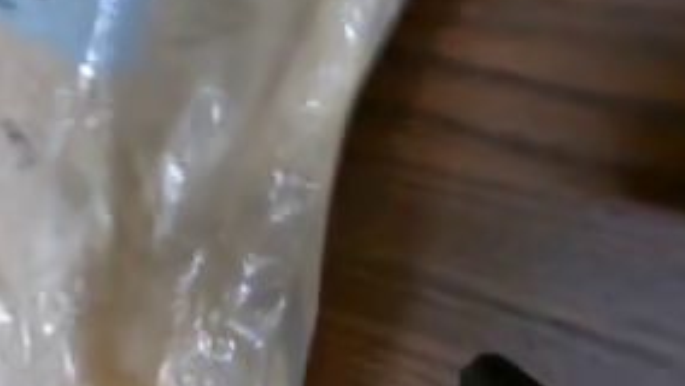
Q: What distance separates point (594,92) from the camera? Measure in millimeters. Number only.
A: 111
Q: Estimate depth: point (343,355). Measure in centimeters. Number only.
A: 16.0
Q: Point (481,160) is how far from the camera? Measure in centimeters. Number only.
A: 12.4
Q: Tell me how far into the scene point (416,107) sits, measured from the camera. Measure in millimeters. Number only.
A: 126
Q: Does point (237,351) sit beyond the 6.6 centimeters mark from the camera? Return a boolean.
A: True
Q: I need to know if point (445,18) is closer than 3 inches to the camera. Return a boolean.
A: False
